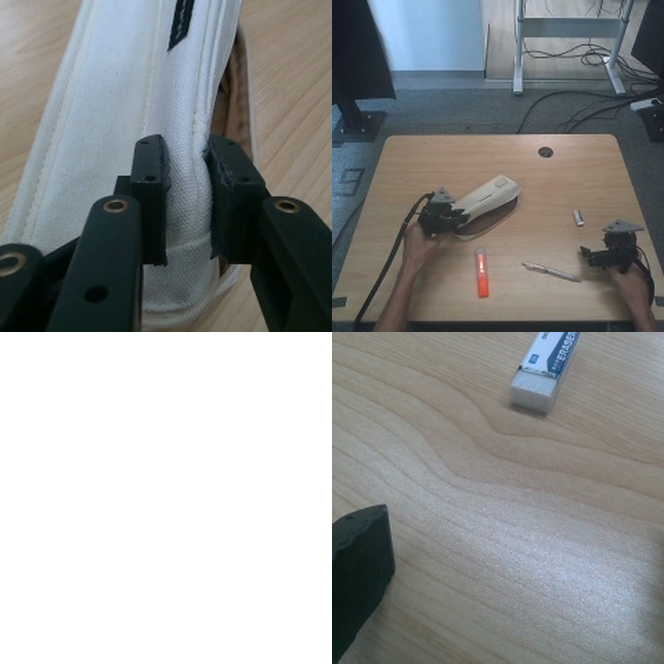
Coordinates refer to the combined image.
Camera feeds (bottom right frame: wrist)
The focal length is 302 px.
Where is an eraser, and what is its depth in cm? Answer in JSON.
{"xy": [547, 367], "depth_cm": 12.2}
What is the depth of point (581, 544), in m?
0.100
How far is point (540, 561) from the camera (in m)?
0.098
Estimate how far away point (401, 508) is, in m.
0.106
